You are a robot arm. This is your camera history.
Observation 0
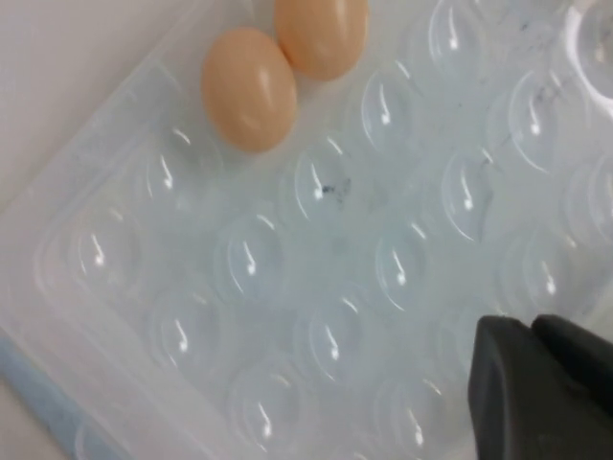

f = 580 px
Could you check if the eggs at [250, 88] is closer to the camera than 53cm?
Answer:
Yes
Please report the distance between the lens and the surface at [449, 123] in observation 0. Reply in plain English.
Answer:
Estimated at 28.9cm.
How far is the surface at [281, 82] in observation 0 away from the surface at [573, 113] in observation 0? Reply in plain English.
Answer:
14.6cm
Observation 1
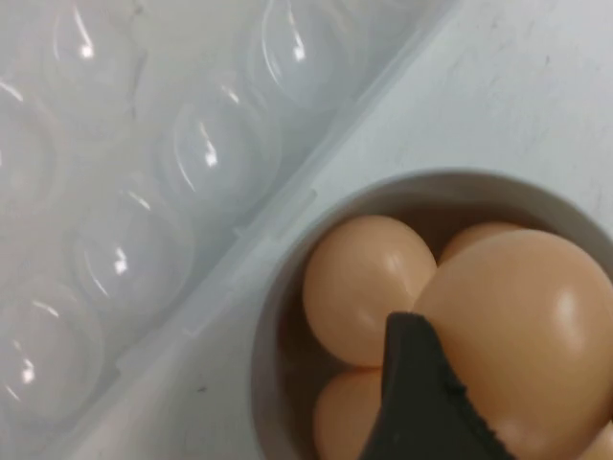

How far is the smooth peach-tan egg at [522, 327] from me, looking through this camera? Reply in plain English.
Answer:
10.3cm.
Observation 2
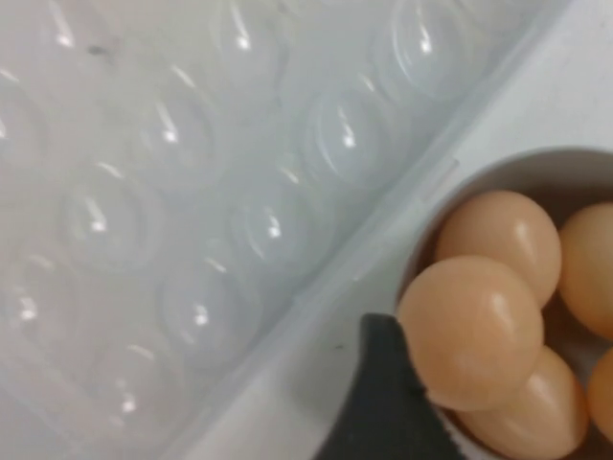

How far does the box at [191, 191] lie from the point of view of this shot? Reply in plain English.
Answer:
About 25.0cm.
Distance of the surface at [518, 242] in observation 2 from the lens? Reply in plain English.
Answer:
About 19.0cm from the camera.
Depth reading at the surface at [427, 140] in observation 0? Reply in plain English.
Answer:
The depth is 29.0cm.
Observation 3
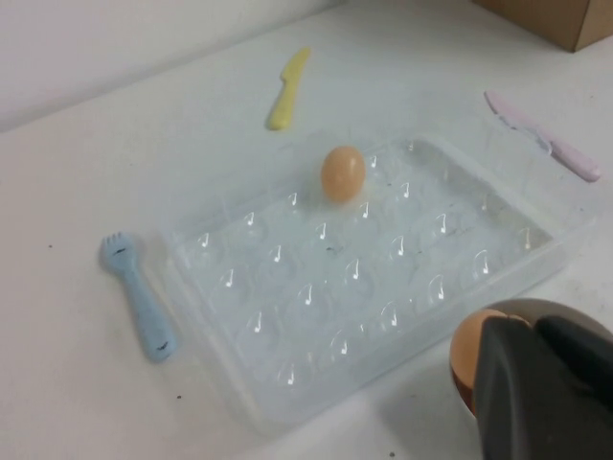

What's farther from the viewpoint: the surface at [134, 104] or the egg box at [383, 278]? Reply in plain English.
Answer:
The surface at [134, 104], by depth.
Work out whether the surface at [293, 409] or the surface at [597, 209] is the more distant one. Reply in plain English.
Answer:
Farther: the surface at [597, 209]
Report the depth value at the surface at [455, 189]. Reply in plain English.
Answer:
Approximately 56.5cm.
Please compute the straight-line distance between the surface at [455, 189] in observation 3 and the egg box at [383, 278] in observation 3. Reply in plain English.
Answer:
Approximately 13.2cm.
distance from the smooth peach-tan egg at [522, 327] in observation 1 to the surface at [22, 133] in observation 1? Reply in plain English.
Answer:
That's roughly 18.7cm.
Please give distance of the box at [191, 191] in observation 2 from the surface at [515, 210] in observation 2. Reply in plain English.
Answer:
About 13.2cm, straight-line.
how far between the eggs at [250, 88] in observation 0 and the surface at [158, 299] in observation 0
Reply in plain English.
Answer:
Just about 11.6cm.
